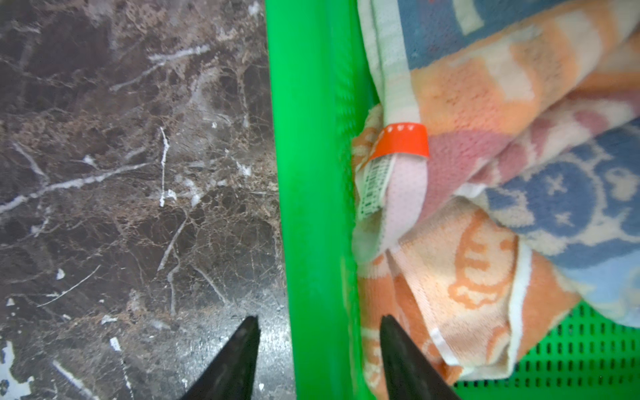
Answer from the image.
Horizontal and vertical move so the jaws point at the green basket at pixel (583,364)? Answer in a sentence.
=> I'd say 17.8 centimeters to the right and 7.0 centimeters down.
What forward advance puts the fingertips level with the green basket? Tell me briefly.
=> Approximately 2.3 centimeters.
